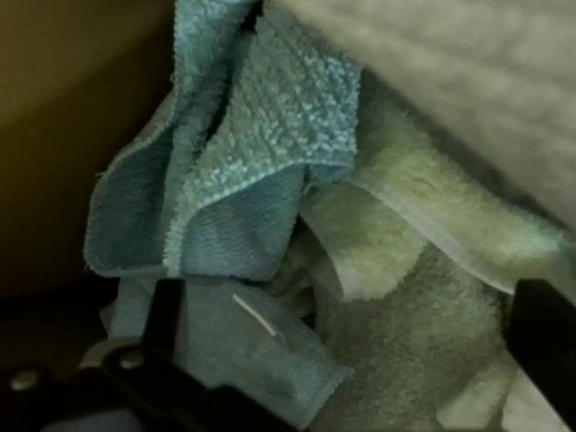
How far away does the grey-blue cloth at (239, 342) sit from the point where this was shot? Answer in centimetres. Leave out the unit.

24.0

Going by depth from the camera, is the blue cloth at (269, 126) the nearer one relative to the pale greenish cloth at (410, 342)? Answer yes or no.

yes

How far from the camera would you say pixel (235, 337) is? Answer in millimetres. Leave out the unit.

241

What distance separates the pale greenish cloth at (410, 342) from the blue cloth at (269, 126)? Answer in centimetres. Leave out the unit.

10.6

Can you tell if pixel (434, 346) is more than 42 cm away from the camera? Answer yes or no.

no

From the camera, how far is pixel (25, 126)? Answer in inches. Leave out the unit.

8.1

